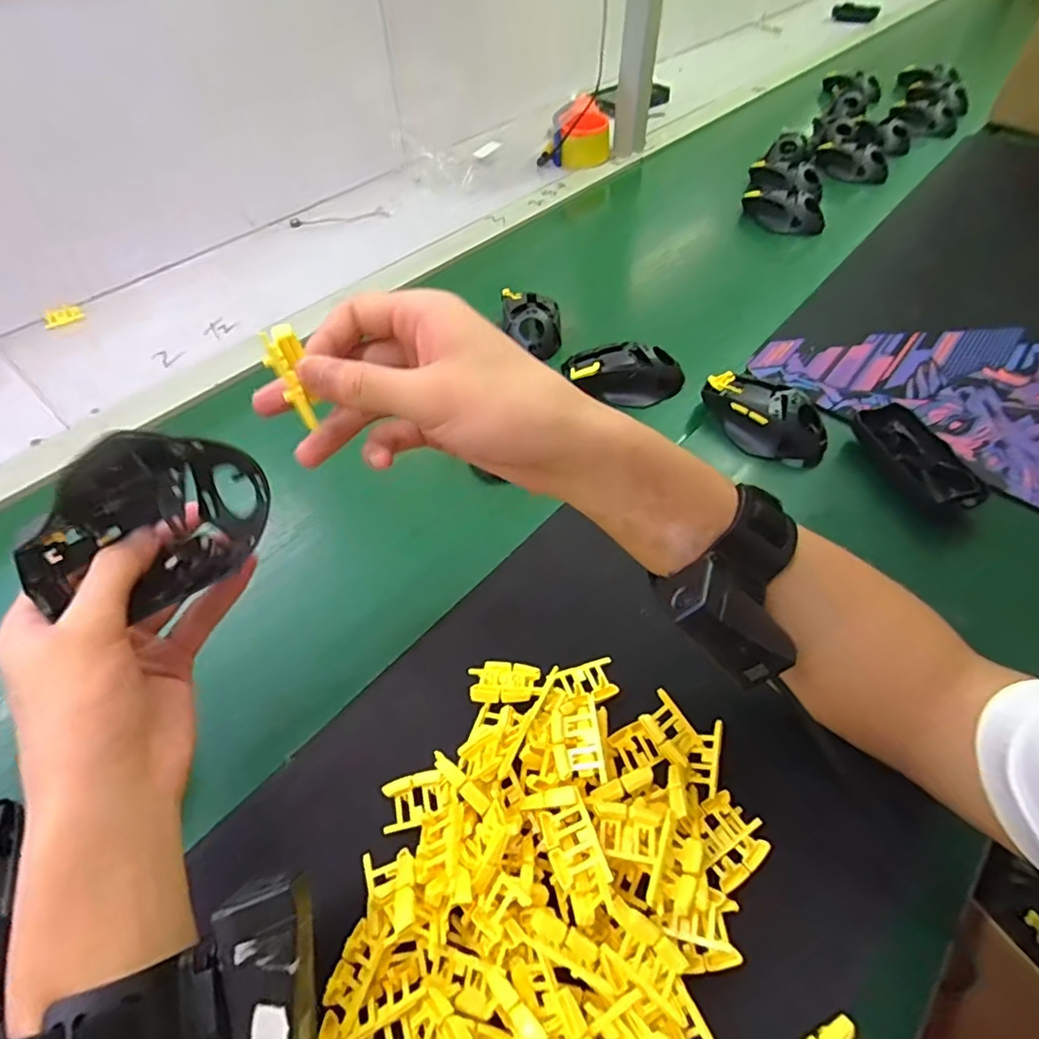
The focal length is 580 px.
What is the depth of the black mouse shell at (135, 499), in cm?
27.5
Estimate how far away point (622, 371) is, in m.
0.544
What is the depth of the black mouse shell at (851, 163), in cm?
84.5
